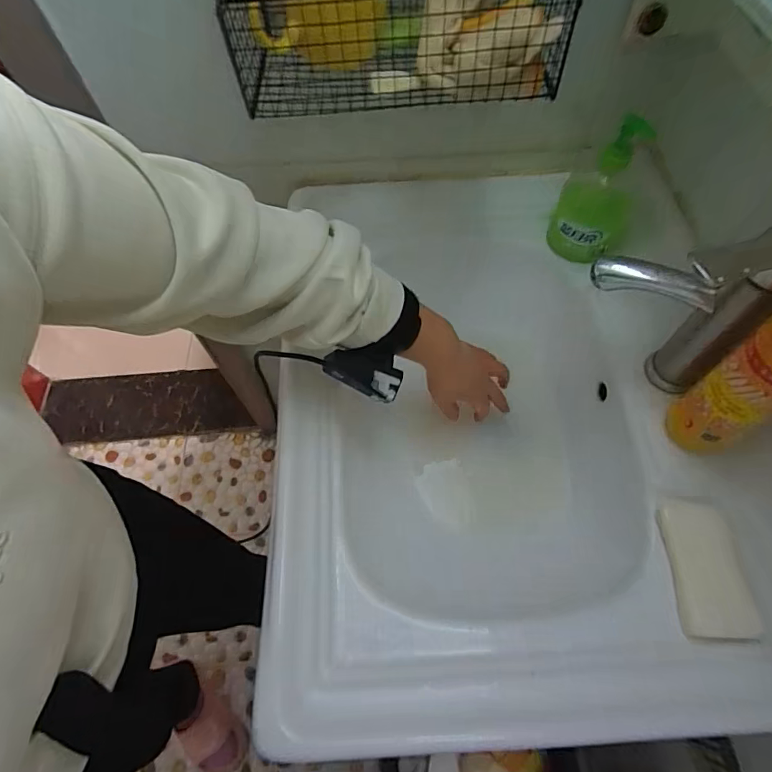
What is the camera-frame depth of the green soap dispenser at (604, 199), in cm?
54.0
